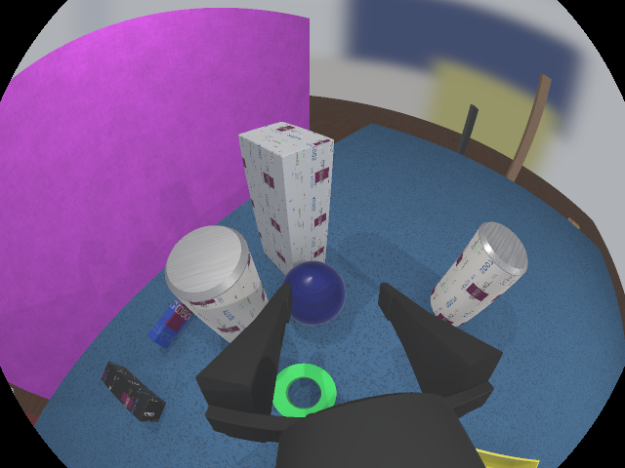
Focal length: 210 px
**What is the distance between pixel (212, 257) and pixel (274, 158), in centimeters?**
approximately 8.0cm

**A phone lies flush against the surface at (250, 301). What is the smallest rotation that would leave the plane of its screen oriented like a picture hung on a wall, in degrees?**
approximately 0°

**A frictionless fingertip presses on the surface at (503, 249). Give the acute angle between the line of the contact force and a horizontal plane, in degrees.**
approximately 90°

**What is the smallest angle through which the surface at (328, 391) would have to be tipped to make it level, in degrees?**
approximately 0°

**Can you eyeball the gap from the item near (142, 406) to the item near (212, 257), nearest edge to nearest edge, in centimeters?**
approximately 11.2cm

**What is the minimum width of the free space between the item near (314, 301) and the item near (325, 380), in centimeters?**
approximately 3.8cm

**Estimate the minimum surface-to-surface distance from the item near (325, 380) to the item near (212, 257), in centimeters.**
approximately 4.1cm

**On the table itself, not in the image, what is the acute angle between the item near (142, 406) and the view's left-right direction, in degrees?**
approximately 16°

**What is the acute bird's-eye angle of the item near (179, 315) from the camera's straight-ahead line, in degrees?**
approximately 26°

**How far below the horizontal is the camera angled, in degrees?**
approximately 47°

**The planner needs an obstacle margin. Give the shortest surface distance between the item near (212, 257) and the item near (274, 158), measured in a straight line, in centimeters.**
approximately 4.0cm

